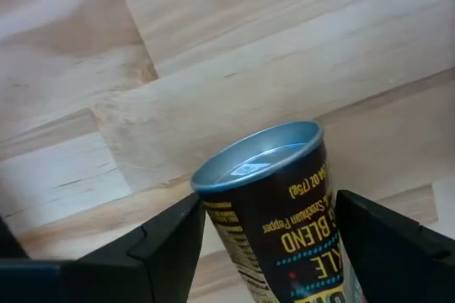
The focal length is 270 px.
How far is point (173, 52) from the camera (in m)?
0.110
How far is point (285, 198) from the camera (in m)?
0.082
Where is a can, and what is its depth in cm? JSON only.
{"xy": [262, 186], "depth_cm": 8.1}
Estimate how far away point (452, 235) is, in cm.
13.5
